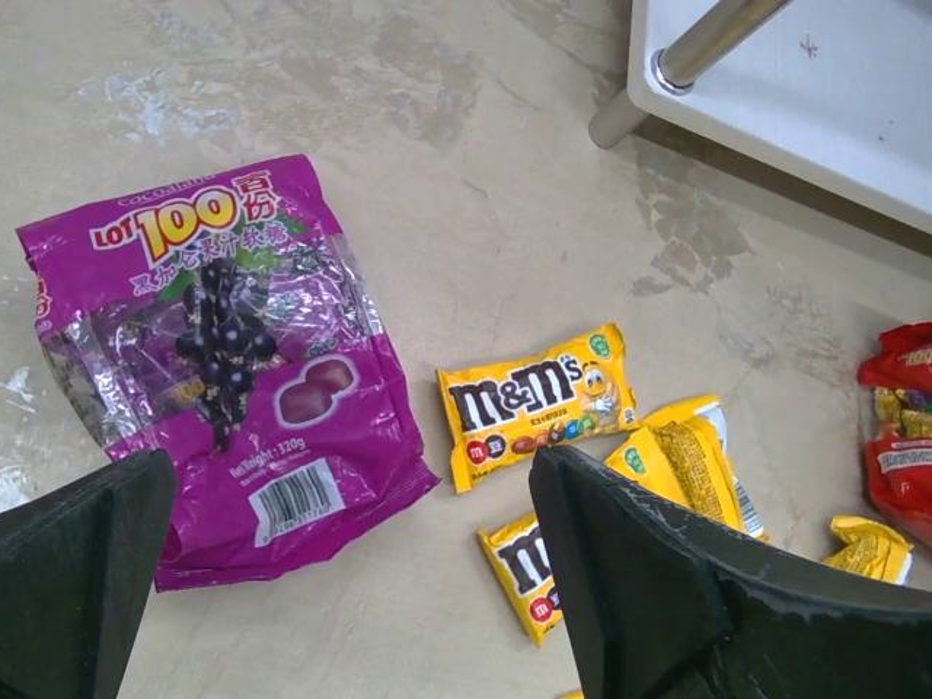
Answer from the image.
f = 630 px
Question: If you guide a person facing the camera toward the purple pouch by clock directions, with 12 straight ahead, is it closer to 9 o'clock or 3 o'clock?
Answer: 3 o'clock

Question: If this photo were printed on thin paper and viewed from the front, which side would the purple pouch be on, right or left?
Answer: left

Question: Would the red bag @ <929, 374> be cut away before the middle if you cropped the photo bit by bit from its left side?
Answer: no

